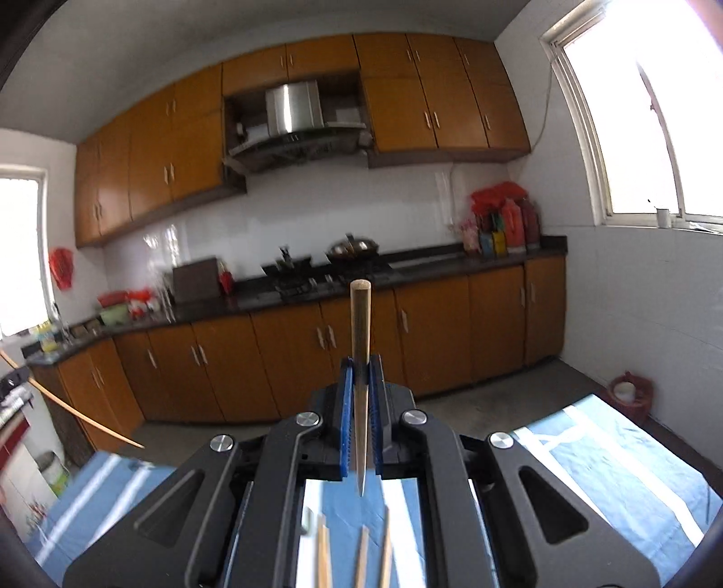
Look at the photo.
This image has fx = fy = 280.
1. Camera-to-spot at (309, 426) range?
approximately 8 centimeters
2. How far away from the viewer does the spot at (416, 309) sit?
approximately 142 centimeters
3. Between the spot at (570, 390) and the spot at (573, 444), which is at greater depth?
the spot at (570, 390)
